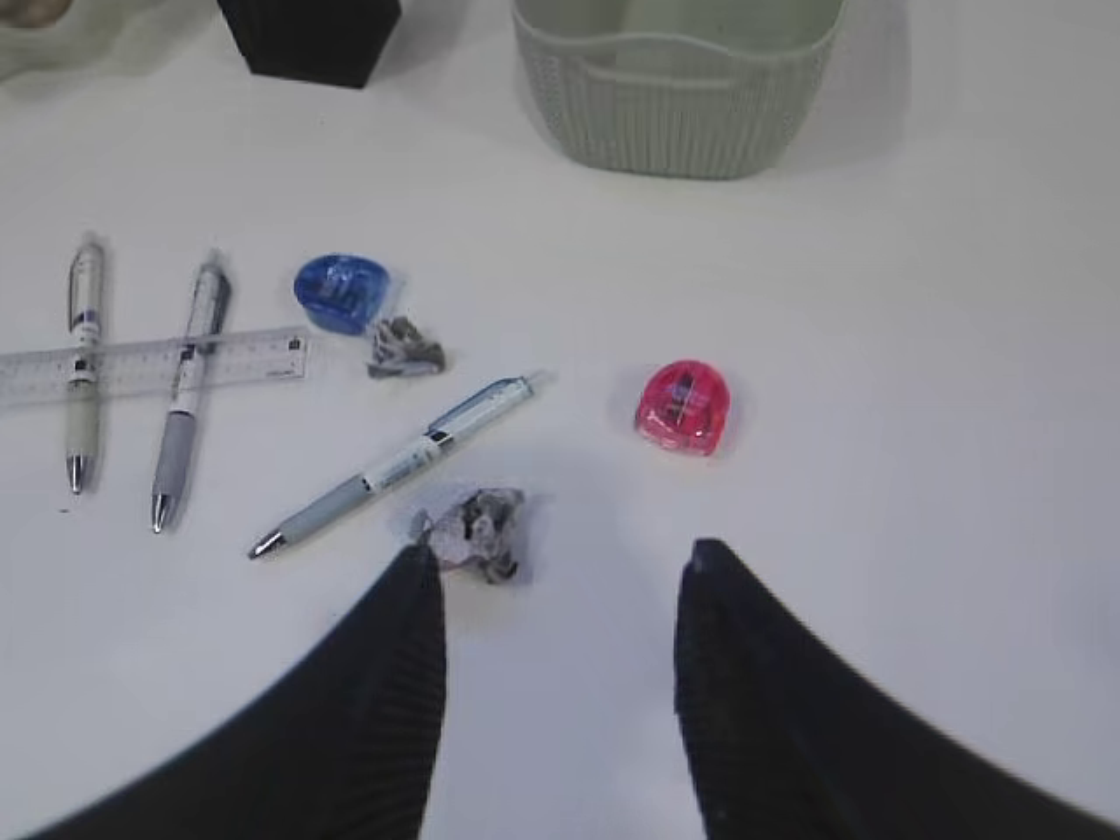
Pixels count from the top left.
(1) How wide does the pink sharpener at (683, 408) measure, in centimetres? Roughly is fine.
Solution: It measures about 4 cm.
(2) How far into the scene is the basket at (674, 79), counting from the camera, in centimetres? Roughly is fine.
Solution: It's about 38 cm away.
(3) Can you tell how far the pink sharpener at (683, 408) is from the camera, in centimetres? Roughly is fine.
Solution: 37 cm or so.
